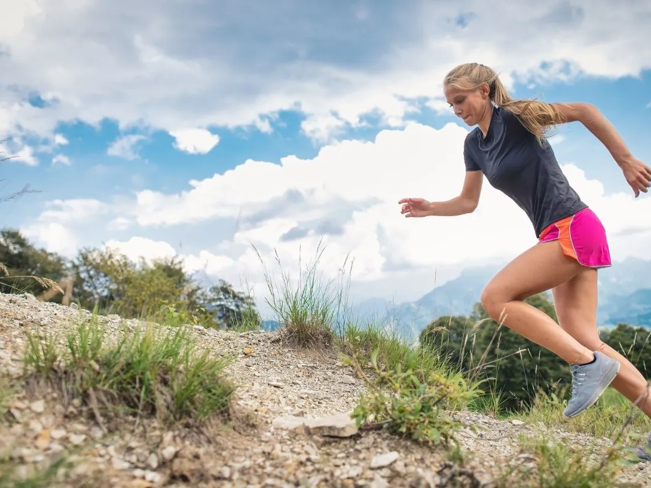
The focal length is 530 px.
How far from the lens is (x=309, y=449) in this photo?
2679mm

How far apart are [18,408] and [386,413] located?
175 cm

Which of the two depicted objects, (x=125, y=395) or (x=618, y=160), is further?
(x=618, y=160)

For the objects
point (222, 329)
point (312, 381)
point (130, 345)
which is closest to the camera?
point (130, 345)

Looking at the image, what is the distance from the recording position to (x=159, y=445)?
2.45 m

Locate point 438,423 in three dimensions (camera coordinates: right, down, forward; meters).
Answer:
(0.59, 0.94, 2.73)

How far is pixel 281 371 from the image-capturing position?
4.50 metres

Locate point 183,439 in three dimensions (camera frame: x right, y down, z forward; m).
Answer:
(-0.67, 0.92, 2.52)

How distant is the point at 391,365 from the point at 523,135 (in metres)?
2.48

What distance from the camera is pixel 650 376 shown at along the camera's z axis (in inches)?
766

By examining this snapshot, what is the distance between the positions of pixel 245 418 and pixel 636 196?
2735 mm

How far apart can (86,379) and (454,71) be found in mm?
2996

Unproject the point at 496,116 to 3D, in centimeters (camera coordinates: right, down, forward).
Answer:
(118, -88, 360)

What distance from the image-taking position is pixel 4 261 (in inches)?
860

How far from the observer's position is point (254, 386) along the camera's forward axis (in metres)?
3.73

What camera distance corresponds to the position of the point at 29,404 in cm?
249

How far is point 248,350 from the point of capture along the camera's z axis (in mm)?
4845

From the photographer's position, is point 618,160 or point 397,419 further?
point 618,160

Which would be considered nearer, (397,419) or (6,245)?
(397,419)

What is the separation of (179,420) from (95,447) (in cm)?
37

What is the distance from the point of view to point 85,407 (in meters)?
2.56

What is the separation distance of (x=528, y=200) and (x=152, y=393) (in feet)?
8.42

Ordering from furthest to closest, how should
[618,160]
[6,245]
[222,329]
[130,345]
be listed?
[6,245] > [222,329] > [618,160] > [130,345]
